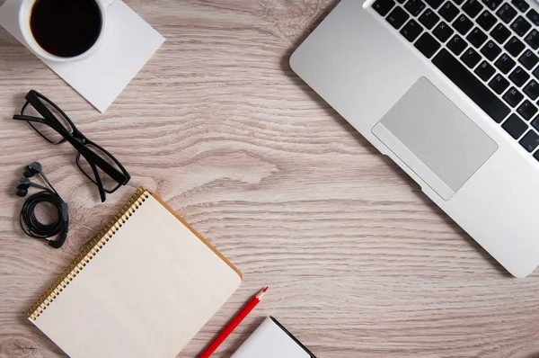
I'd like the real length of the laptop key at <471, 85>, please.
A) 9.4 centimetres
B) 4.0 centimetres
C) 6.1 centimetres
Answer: A
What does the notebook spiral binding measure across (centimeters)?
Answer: 1.2 centimetres
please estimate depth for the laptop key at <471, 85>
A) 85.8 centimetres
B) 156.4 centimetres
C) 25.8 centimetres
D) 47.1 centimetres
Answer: A
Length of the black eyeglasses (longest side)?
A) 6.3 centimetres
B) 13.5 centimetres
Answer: B
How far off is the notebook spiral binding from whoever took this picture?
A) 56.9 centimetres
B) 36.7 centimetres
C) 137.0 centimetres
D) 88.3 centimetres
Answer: D
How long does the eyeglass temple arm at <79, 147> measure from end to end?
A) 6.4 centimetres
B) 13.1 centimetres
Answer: B
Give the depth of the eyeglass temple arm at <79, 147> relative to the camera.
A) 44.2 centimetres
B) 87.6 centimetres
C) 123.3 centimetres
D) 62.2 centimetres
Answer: B
